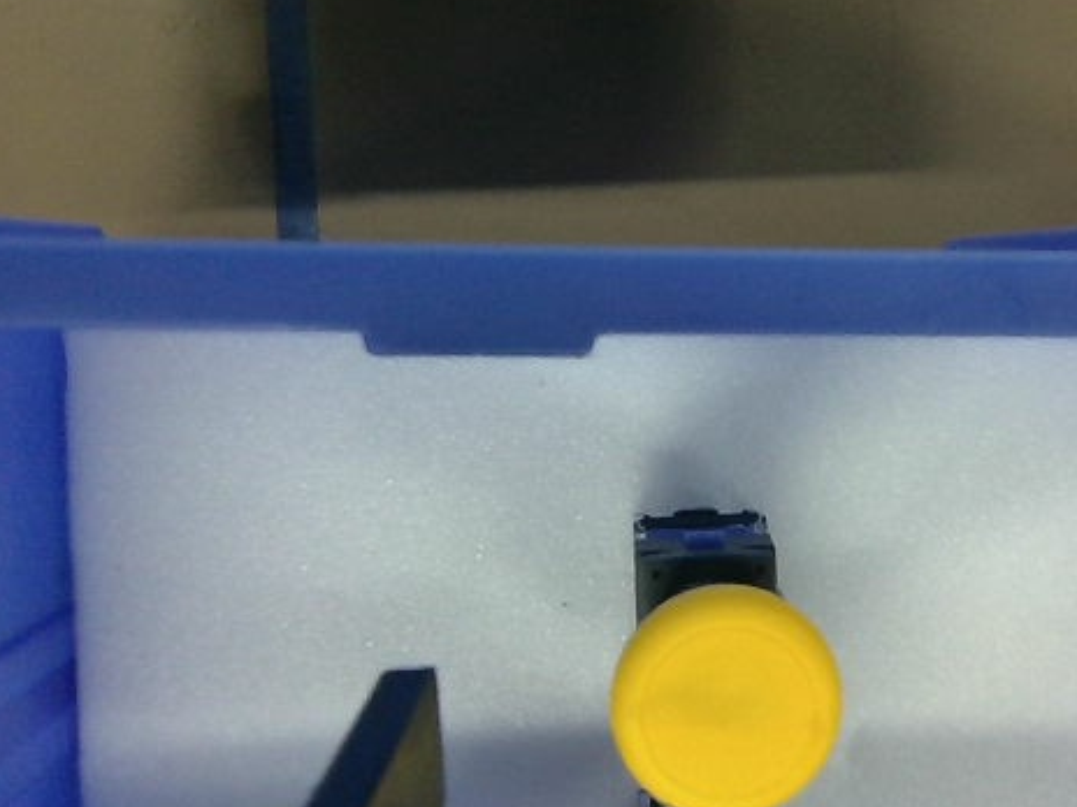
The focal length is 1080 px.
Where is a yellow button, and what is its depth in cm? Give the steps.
Pixel: (727, 692)
Edge pixels: (624, 651), (828, 753)
Size in the image = sqrt((828 - 624)^2 + (753 - 651)^2) = 228 px
Real size: about 4.1 cm
Distance from the camera = focal length * real size / size in the image = 1080 * 4.1 / 228 = 19.4 cm
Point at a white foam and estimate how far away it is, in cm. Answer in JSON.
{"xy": [314, 515], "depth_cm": 25.5}
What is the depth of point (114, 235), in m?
0.272
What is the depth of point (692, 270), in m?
0.139
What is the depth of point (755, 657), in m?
0.194
